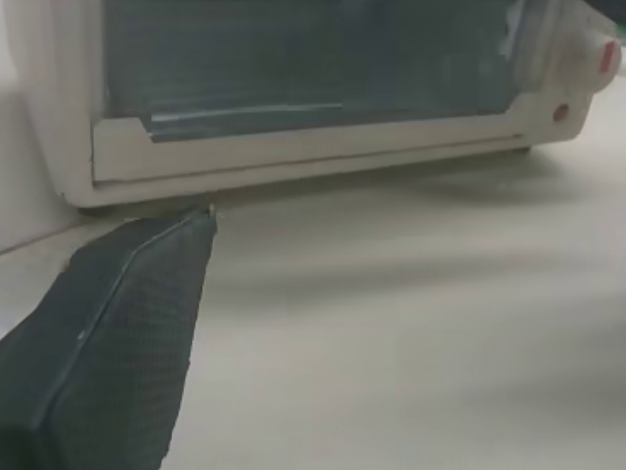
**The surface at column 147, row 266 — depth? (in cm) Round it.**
8 cm

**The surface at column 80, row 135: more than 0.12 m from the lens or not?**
Yes

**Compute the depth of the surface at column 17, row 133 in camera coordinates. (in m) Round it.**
0.35 m

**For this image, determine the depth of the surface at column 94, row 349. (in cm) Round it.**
7 cm

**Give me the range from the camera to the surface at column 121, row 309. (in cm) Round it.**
7 cm

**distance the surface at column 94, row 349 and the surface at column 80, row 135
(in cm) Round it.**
21 cm

